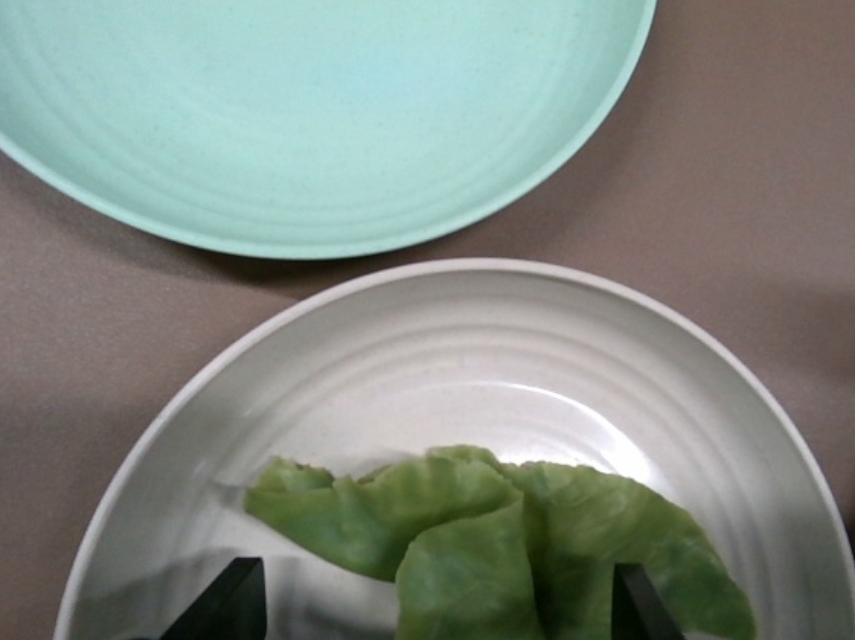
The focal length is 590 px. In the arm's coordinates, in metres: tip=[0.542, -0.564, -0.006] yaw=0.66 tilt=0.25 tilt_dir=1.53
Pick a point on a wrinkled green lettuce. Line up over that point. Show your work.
Wrinkled green lettuce: pixel (512, 566)
Going straight down, the gripper lands at: (440, 590)
Gap right in the image ~ 0.015 m
Gap up in the image ~ 0.011 m
Image right, in the arm's axes = (cos(yaw), sin(yaw)) = (cos(0.66), sin(0.66)) = (0.790, 0.613)
Image up, in the arm's axes = (-sin(yaw), cos(yaw)) = (-0.613, 0.790)
Move = gap right * image right + gap up * image up = 0.015 * (0.790, 0.613) + 0.011 * (-0.613, 0.790) = (0.005, 0.018) m
Target = tip + move = (0.542, -0.564) + (0.005, 0.018) = (0.547, -0.546) m
Distance to move = sqrt(0.005**2 + 0.018**2) = 0.019 m
Already lined up (within 0.02 m)? 0.019 < 0.02, so yes
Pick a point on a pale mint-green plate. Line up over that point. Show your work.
Pale mint-green plate: pixel (319, 119)
Going straight down, the gripper lands at: (440, 590)
Gap right in the image ~ -0.034 m
Gap up in the image ~ 0.131 m
Image right, in the arm's axes = (cos(yaw), sin(yaw)) = (cos(0.66), sin(0.66)) = (0.790, 0.613)
Image up, in the arm's axes = (-sin(yaw), cos(yaw)) = (-0.613, 0.790)
Move = gap right * image right + gap up * image up = -0.034 * (0.790, 0.613) + 0.131 * (-0.613, 0.790) = (-0.107, 0.083) m
Target = tip + move = (0.542, -0.564) + (-0.107, 0.083) = (0.435, -0.481) m
Distance to move = sqrt((-0.107)**2 + 0.083**2) = 0.135 m
Already lined up (within 0.02 m)? 0.135 >= 0.02, so no
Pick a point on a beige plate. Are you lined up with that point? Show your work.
Beige plate: pixel (488, 339)
Going straight down, the gripper lands at: (440, 590)
Gap right in the image ~ 0.013 m
Gap up in the image ~ 0.069 m
Image right, in the arm's axes = (cos(yaw), sin(yaw)) = (cos(0.66), sin(0.66)) = (0.790, 0.613)
Image up, in the arm's axes = (-sin(yaw), cos(yaw)) = (-0.613, 0.790)
Move = gap right * image right + gap up * image up = 0.013 * (0.790, 0.613) + 0.069 * (-0.613, 0.790) = (-0.032, 0.062) m
Target = tip + move = (0.542, -0.564) + (-0.032, 0.062) = (0.510, -0.502) m
Distance to move = sqrt((-0.032)**2 + 0.062**2) = 0.070 m
Lined up (within 0.02 m)? 0.070 >= 0.02, so no
